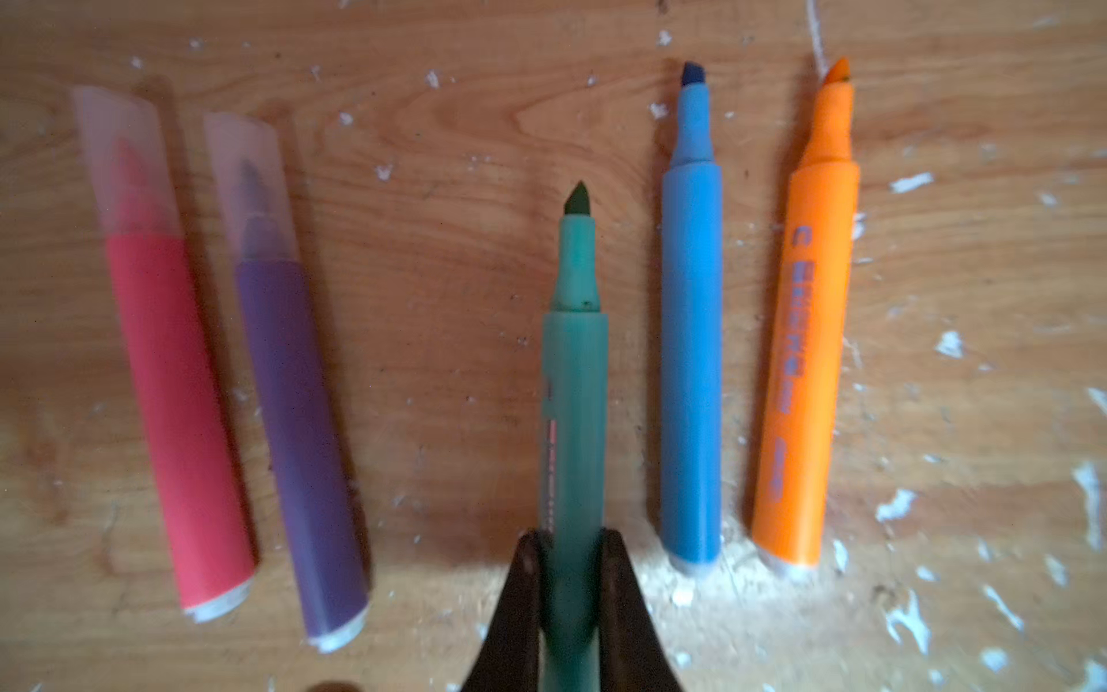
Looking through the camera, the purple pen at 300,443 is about 104 millimetres away.
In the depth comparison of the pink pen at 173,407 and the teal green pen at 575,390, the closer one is the teal green pen.
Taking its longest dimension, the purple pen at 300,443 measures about 135 millimetres.
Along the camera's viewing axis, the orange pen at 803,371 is 98 millimetres out.
